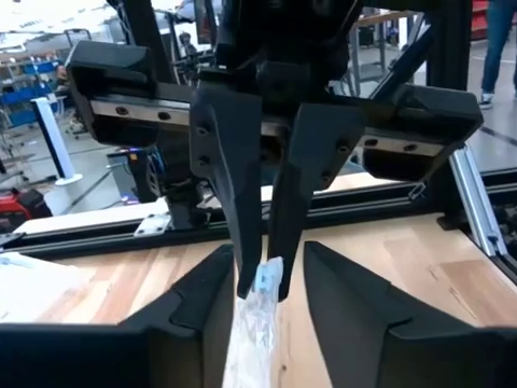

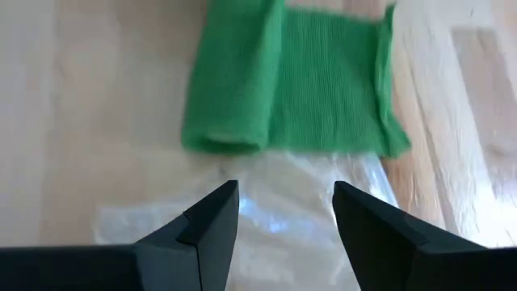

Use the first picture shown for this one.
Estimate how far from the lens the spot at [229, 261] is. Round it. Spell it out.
Three inches

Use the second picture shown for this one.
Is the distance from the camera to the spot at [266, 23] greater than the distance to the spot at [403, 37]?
No

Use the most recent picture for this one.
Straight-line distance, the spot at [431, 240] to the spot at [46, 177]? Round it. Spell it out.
Six inches

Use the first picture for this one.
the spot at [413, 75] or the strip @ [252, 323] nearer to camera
The strip @ [252, 323]

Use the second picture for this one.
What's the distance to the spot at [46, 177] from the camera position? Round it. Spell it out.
Five inches

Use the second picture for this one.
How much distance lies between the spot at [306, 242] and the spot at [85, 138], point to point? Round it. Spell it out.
Five inches

